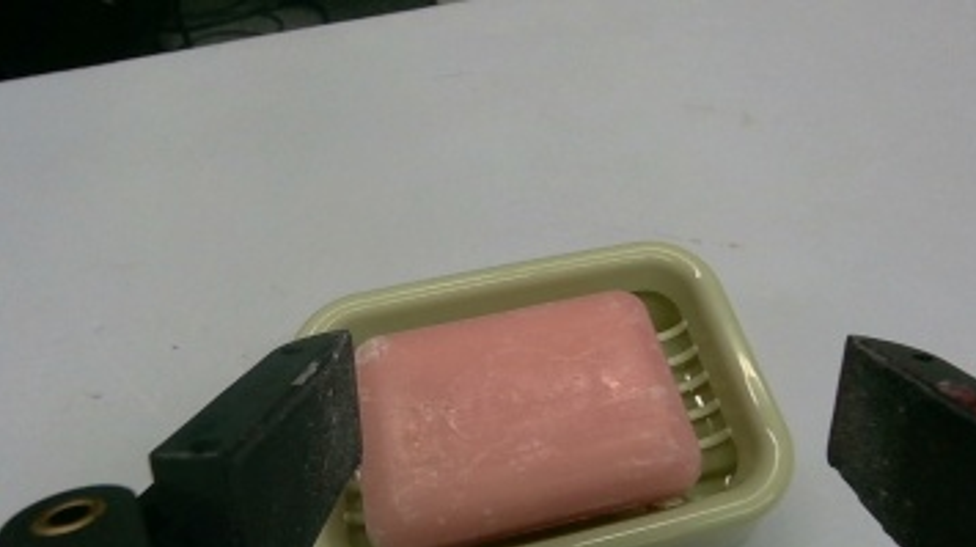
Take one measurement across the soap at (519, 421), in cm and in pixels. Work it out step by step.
Real size ≈ 5.4 cm
Edge pixels: (496, 314), (543, 534)
Size in the image = √((543 - 496)² + (534 - 314)²) = 225 px
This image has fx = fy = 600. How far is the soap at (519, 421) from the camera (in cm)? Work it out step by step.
Depth = focal length × real size / size in the image = 600 × 5.4 / 225 = 14.4 cm
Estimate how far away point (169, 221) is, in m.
0.225
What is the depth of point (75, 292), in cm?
20.9
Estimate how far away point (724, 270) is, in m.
0.213
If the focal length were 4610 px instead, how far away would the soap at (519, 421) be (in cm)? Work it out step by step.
Depth = focal length × real size / size in the image = 4610 × 5.4 / 225 = 110.6 cm
